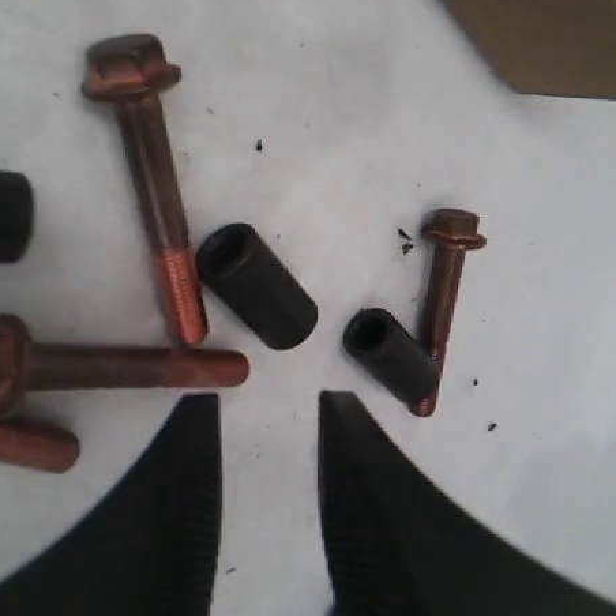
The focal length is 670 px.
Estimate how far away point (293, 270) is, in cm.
19.0
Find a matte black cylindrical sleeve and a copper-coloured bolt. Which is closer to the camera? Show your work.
Matte black cylindrical sleeve: at (239, 267), depth ≈ 15.8 cm
Copper-coloured bolt: at (451, 228), depth ≈ 21.4 cm
Depths: 15.8 < 21.4
Answer: matte black cylindrical sleeve
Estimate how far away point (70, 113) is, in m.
0.141
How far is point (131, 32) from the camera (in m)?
0.146
